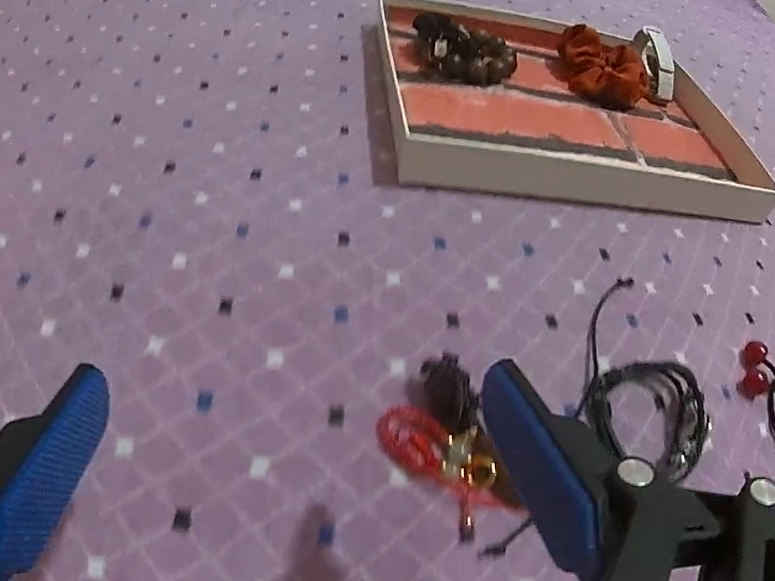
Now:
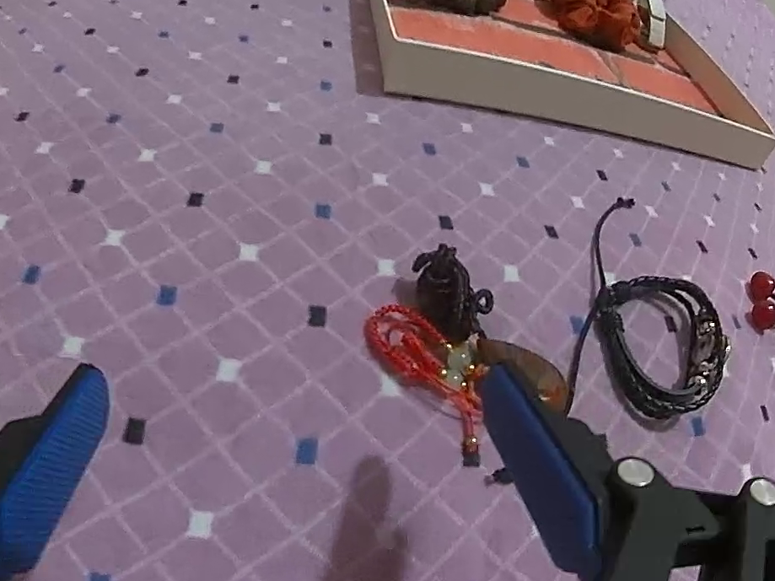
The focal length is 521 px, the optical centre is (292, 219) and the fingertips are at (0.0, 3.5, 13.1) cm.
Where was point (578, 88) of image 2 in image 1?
[585, 170]
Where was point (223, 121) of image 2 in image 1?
[249, 223]
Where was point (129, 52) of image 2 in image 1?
[155, 144]
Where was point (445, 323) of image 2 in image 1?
[448, 417]
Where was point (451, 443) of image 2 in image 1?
[449, 524]
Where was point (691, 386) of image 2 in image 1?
[673, 463]
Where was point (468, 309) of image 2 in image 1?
[468, 409]
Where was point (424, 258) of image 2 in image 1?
[431, 365]
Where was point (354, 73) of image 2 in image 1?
[370, 163]
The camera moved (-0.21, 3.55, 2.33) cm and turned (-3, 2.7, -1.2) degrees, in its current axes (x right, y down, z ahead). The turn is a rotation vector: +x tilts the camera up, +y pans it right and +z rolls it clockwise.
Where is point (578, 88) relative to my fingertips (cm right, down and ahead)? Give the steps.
Match in image 1: (585, 170)
Lens distortion: too large to triangulate
Estimated depth ≈ 26.8 cm
Right of the camera ≈ 17.0 cm
Down from the camera ≈ -7.7 cm
From the fingertips = (right, down, depth) − fingertips = (17.0, -7.7, 26.8) − (0.0, 3.5, 13.1) = (17.0, -11.2, 13.7) cm
Between the fingers? no
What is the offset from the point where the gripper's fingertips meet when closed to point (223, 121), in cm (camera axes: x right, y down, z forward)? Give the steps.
Match in image 1: (249, 223)
Lens distortion: small
Without the rotation = (249, 223) rotated by (3, -2.7, 1.2) degrees = (224, 194)
Parallax in y = 194 − 121 = 73 px
Pixels from centre = 194 − 219 = -25 px
Depth = (focal length × move down − pixels from centre × move ahead) ÷ parallax = (521 × 3.55 − (-25) × 2.33) ÷ 73 = (1849.55 − (-58.25)) ÷ 73 = 1907.8 ÷ 73 = 26.1 cm
Right of the camera = (x − centre x) × depth ÷ focal length = (223 − 292) × 26.1 ÷ 521 = -3.5 cm
Down from the camera = (y − centre y) × depth ÷ focal length = (121 − 219) × 26.1 ÷ 521 = -4.9 cm
From the fingertips = (right, down, depth) − fingertips = (-3.5, -4.9, 26.1) − (0.0, 3.5, 13.1) = (-3.5, -8.4, 13.0) cm
Between the fingers? no
